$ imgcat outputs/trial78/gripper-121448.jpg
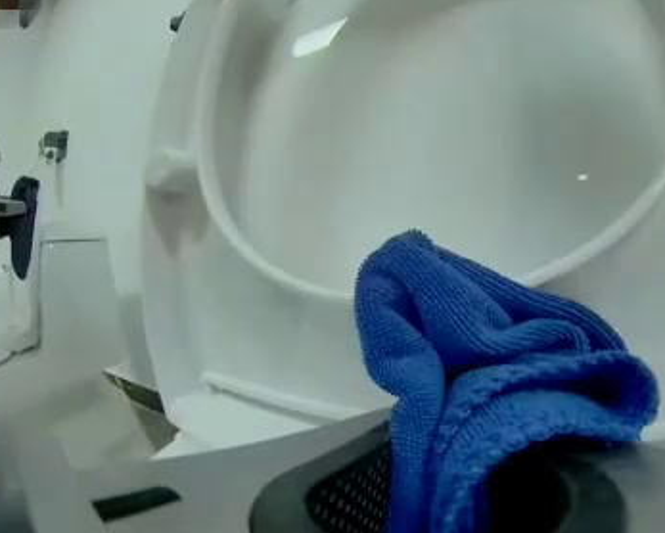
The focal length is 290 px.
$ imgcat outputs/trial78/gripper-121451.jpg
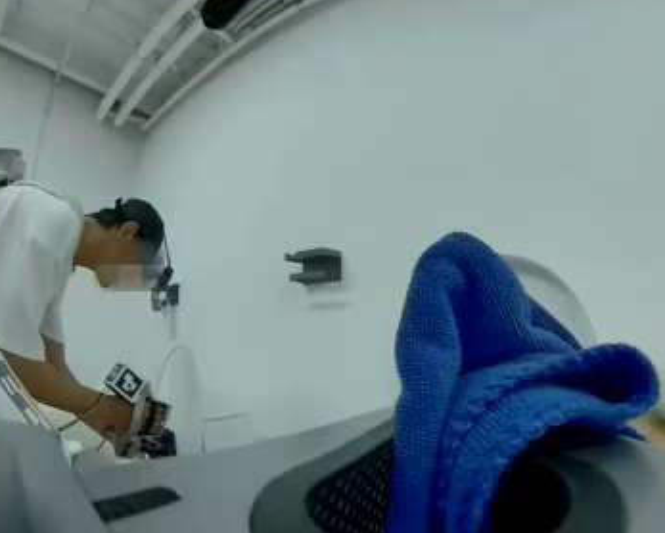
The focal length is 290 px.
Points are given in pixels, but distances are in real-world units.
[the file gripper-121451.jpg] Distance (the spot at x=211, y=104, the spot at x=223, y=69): 32.6 centimeters
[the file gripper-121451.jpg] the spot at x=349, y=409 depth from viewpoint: 93.3 centimeters
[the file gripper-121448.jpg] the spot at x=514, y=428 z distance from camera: 5.3 centimeters
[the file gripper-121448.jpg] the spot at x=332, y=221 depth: 20.4 centimeters
